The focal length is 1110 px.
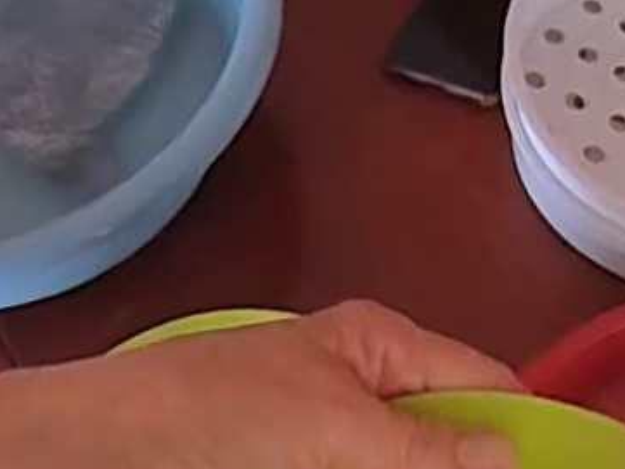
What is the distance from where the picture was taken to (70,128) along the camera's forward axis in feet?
1.985

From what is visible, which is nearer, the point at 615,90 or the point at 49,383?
the point at 49,383

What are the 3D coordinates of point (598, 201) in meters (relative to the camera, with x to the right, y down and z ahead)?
(0.142, -0.017, 0.552)

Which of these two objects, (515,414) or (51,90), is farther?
(51,90)

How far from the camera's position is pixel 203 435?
287mm

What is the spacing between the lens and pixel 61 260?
0.483 metres

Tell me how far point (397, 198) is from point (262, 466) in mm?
418

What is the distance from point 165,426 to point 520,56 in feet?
1.271

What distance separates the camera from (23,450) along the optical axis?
29.7 centimetres

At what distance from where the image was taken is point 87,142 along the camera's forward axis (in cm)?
59.9

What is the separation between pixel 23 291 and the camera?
19.03 inches

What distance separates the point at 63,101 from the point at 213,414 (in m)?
0.371

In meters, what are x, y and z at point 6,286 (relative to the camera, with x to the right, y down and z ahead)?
(-0.131, 0.022, 0.481)

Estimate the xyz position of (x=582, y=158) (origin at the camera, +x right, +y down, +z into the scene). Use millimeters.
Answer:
(142, -40, 581)

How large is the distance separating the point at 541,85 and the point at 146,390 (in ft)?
1.244

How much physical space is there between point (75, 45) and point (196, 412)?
0.402m

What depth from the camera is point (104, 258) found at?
49.9cm

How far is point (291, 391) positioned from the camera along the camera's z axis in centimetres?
28.4

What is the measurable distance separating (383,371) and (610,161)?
31.6cm

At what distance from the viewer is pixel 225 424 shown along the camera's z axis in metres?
0.285
